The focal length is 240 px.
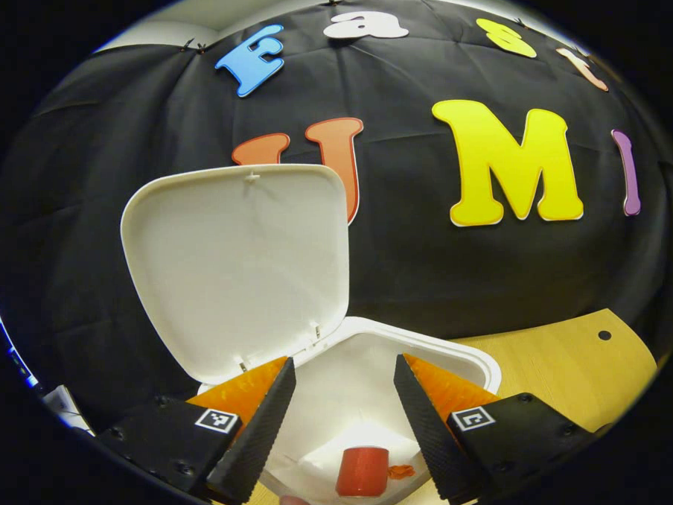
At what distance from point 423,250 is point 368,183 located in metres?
0.183

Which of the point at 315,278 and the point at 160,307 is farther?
the point at 315,278

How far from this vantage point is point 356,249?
47.4 centimetres

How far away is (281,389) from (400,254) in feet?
1.279

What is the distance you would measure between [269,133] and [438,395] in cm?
57.5

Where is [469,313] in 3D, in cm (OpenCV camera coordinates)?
(29.3, 15.3, 45.1)

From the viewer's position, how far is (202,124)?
0.485 meters

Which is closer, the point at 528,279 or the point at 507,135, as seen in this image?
the point at 507,135

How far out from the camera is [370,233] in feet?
1.507

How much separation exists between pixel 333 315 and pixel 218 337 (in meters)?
0.123

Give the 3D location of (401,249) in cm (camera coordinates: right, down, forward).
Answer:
(12.7, -0.6, 45.1)

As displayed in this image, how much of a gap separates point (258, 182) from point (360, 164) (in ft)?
1.064

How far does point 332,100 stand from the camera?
0.416 meters

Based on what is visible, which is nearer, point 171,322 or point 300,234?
point 171,322

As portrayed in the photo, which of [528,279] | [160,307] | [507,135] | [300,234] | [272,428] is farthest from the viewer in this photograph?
[528,279]

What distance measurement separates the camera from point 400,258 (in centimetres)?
45.6

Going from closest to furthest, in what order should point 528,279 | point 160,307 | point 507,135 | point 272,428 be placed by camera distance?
point 272,428 → point 160,307 → point 507,135 → point 528,279

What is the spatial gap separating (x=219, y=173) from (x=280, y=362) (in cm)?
14.7

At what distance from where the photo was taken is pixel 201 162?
1.656 ft

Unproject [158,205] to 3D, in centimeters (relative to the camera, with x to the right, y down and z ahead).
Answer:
(-11.3, -3.5, 11.7)

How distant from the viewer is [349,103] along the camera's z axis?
16.09 inches

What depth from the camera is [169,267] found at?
0.135 m

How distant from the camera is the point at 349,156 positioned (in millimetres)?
434
